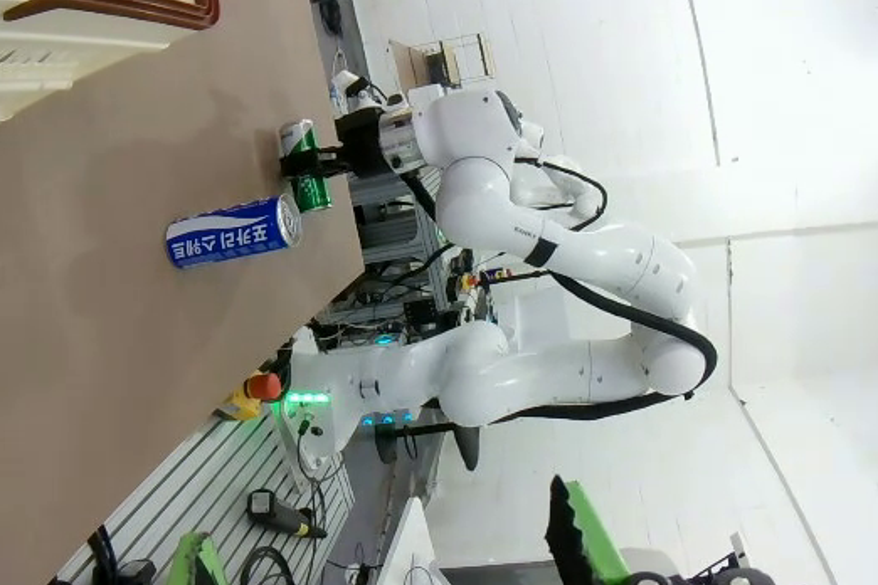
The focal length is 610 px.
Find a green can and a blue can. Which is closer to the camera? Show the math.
Green can: pixel (295, 137), depth ≈ 83.0 cm
Blue can: pixel (261, 226), depth ≈ 55.8 cm
Compare the depths: 55.8 < 83.0
Answer: blue can
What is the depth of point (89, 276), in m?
0.472
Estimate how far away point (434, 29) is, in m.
3.919
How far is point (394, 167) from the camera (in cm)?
80.6
